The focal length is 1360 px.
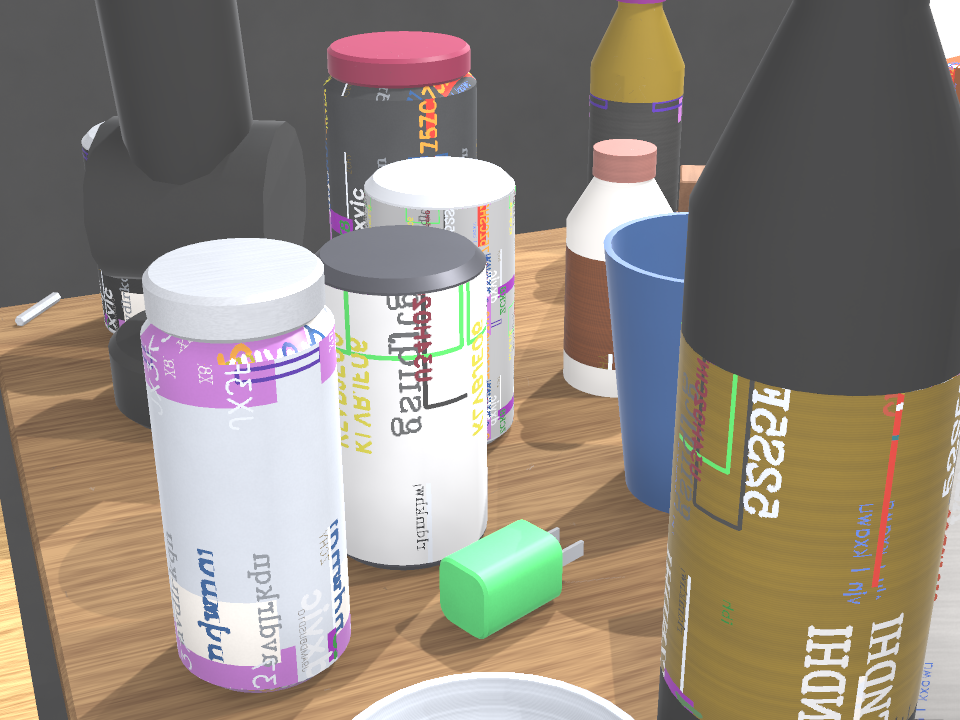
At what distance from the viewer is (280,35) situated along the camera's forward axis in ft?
3.29

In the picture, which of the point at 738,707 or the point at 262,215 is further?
the point at 262,215

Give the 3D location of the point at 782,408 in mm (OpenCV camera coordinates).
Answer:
(75, 12, 336)

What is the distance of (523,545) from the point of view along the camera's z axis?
496 millimetres

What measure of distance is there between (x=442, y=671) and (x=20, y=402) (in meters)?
0.30

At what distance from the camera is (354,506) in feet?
1.71

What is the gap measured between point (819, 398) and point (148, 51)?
345 millimetres

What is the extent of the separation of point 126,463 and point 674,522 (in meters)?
0.31

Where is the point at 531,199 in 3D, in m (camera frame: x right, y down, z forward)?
(0.043, -0.134, 1.137)

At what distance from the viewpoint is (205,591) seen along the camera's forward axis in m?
0.44

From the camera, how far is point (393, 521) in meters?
0.52

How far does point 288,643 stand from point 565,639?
102 millimetres

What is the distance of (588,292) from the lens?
652 mm

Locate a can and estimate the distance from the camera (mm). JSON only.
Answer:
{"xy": [410, 391], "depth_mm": 495}

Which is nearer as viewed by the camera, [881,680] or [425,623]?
[881,680]

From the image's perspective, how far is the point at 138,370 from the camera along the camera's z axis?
62.5 centimetres

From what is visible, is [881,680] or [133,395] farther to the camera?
[133,395]

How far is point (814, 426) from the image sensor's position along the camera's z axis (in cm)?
33.5
